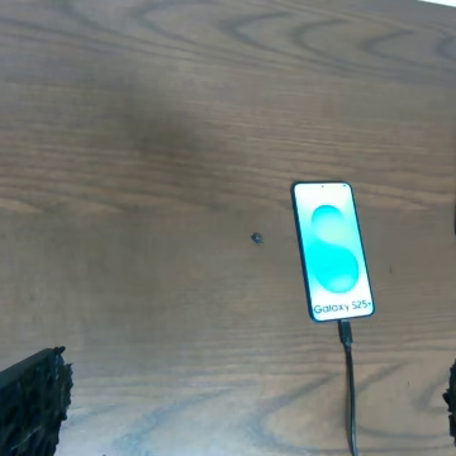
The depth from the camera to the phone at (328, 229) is 472 mm.
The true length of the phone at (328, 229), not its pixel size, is 158 mm.
